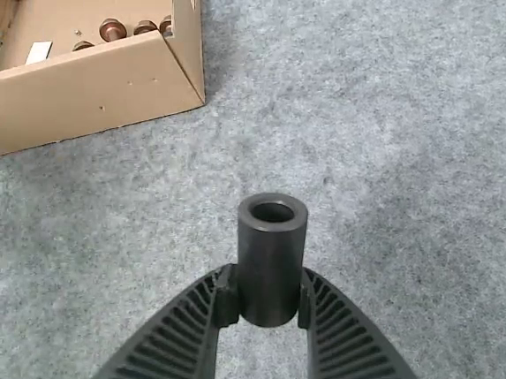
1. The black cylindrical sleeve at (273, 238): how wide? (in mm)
about 19 mm
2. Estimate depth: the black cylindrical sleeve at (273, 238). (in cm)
about 10.8 cm
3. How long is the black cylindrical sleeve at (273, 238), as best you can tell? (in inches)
about 1.7 in
